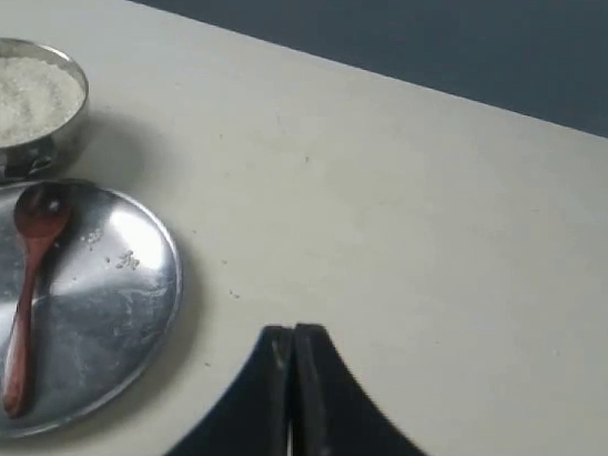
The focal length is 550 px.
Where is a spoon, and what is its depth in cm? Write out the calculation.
Location: (41, 212)
Opposite edges: (2, 380), (49, 182)
Size in the image = √((49 - 2)² + (380 - 182)²) = 204 px
Actual size ≈ 15.6 cm
Depth = focal length × actual size / size in the image = 550 × 15.6 / 204 = 42.1 cm
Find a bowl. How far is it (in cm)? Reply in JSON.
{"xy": [53, 151], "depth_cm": 42.9}
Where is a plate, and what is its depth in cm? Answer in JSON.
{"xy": [108, 295], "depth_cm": 40.2}
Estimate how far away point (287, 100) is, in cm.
59.1
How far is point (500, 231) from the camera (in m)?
0.52
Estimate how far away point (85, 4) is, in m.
0.65
